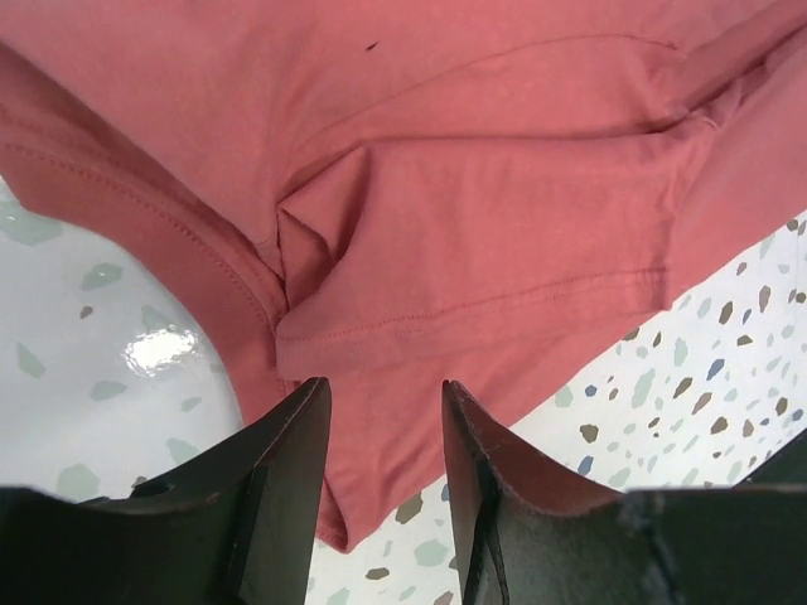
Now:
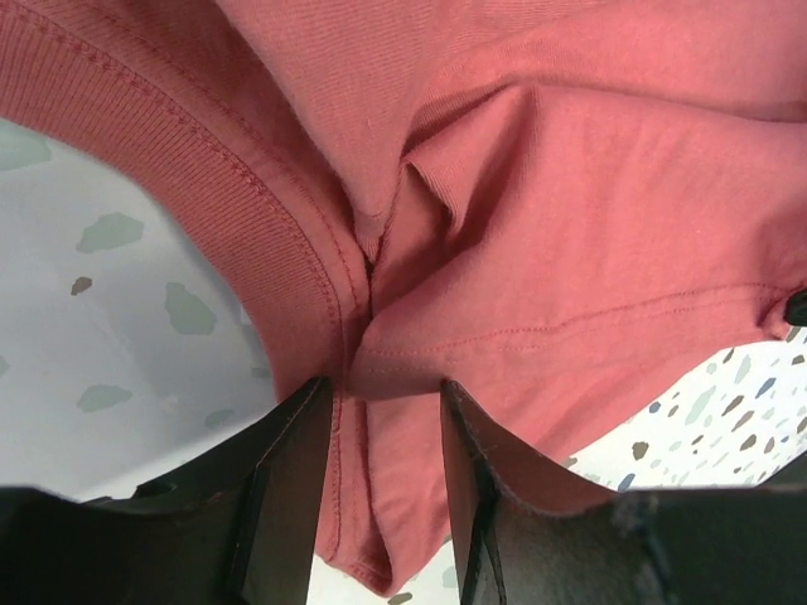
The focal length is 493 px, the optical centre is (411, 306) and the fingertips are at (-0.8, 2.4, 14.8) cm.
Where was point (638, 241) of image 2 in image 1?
[500, 243]
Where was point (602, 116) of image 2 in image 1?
[429, 157]
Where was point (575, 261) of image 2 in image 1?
[440, 263]
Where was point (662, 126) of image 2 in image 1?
[485, 156]
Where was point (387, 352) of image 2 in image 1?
[298, 339]
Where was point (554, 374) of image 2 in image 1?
[452, 354]
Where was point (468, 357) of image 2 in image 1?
[364, 341]
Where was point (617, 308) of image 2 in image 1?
[494, 297]
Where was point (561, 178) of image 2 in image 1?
[405, 204]
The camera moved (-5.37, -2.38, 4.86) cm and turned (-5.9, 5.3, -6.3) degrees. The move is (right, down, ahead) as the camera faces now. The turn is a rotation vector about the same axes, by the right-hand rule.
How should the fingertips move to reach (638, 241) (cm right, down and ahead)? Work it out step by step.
Match in image 1: (500, 243)
Lens distortion: small
Corrected for the turn = (500, 243) rotated by (5.9, -5.3, 6.3) degrees = (464, 200)
Parallax in x = 464 - 638 = -174 px
Pixels from centre = 464 - 411 = 53 px
Depth = (focal length · move right - pixels from centre · move ahead) / parallax = (493 · (-5.37) - 53 · 4.86) / (-174) = (-2647.41 - 257.58) / (-174) = -2904.99 / (-174) = 16.7 cm
Right of the camera = (x - centre x) · depth / focal length = (638 - 411) · 16.7 / 493 = 7.7 cm
Down from the camera = (y - centre y) · depth / focal length = (241 - 306) · 16.7 / 493 = -2.2 cm
Offset = (right, down, depth) - fingertips = (7.7, -2.2, 16.7) - (-0.8, 2.4, 14.8) = (8.5, -4.6, 1.9) cm
If I closed now, would that point be between the fingertips? no
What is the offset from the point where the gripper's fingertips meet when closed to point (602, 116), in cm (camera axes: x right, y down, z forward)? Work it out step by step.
Match in image 1: (429, 157)
Lens distortion: small
Corrected for the turn = (429, 157) rotated by (5.9, -5.3, 6.3) degrees = (403, 100)
Parallax in x = 403 - 602 = -199 px
Pixels from centre = 403 - 411 = -8 px
Depth = (focal length · move right - pixels from centre · move ahead) / parallax = (493 · (-5.37) - (-8) · 4.86) / (-199) = (-2647.41 - (-38.88)) / (-199) = -2608.53 / (-199) = 13.1 cm
Right of the camera = (x - centre x) · depth / focal length = (602 - 411) · 13.1 / 493 = 5.1 cm
Down from the camera = (y - centre y) · depth / focal length = (116 - 306) · 13.1 / 493 = -5.0 cm
Offset = (right, down, depth) - fingertips = (5.1, -5.0, 13.1) - (-0.8, 2.4, 14.8) = (5.9, -7.4, -1.7) cm
If I closed now, would that point be between the fingertips? no
